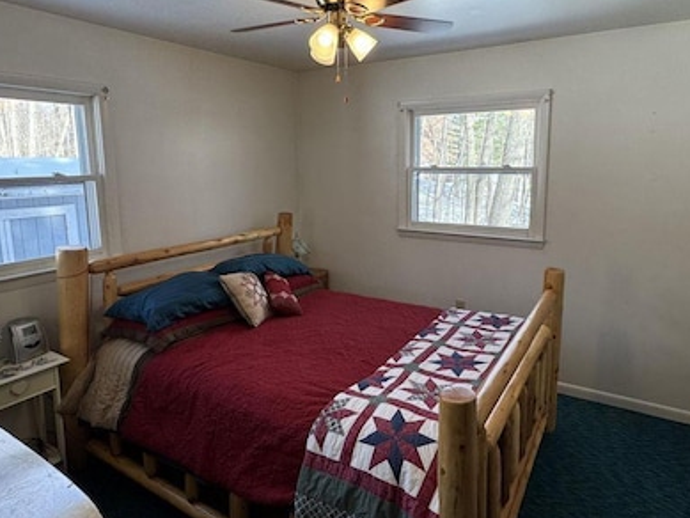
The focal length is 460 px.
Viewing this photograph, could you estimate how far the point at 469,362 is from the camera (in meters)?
2.19

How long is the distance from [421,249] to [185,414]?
7.21 feet

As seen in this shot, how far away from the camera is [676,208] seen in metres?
2.71

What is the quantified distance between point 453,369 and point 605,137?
1900mm

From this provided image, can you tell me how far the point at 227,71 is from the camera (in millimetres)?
3439

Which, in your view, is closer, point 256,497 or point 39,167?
point 256,497

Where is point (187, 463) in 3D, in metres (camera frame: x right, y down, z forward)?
(-0.69, 0.89, 2.11)

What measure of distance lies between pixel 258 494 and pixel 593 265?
2.50 m

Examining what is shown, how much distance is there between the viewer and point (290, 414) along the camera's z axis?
6.13 feet

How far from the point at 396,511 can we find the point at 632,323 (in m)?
2.28

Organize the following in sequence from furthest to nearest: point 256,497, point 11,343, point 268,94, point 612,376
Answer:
point 268,94 → point 612,376 → point 11,343 → point 256,497

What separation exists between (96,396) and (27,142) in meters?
1.43

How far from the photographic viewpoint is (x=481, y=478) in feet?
4.87

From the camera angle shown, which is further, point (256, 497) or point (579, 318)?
point (579, 318)

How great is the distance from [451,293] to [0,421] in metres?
2.93

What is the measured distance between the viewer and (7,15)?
2.29 m

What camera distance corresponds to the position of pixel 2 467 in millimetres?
1506

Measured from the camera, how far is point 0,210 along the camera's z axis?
245 cm

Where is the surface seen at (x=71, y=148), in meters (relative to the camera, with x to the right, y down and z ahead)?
(-1.61, -0.67, 2.71)

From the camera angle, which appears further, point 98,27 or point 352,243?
point 352,243

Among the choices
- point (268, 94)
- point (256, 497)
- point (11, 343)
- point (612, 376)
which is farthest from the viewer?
point (268, 94)

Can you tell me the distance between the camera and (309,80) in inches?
157

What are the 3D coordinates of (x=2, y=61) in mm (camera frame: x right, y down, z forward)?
(-1736, -1018, 2301)
